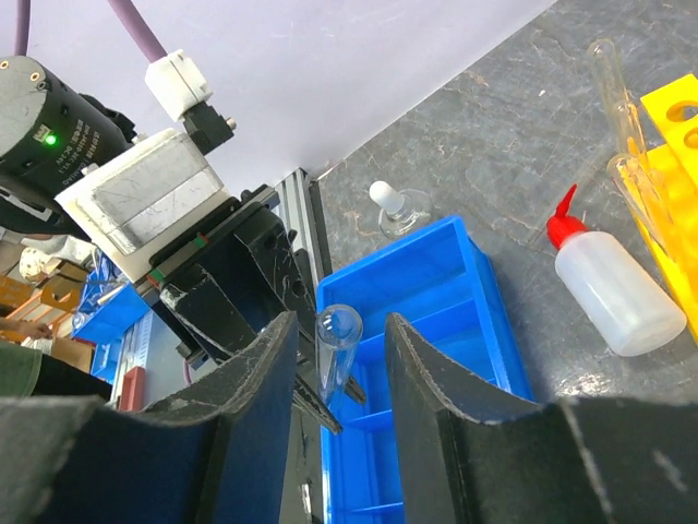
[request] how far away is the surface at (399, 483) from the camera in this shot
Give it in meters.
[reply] ~0.44 metres
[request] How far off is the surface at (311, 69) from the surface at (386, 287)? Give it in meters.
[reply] ~0.41 metres
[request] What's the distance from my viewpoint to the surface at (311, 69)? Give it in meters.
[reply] ~0.71 metres
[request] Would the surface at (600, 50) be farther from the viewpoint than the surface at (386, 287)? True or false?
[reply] False
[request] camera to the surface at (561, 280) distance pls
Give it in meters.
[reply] ~0.44 metres
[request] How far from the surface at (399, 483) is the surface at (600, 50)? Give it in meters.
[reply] ~0.43 metres
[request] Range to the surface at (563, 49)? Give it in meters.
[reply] ~0.57 metres
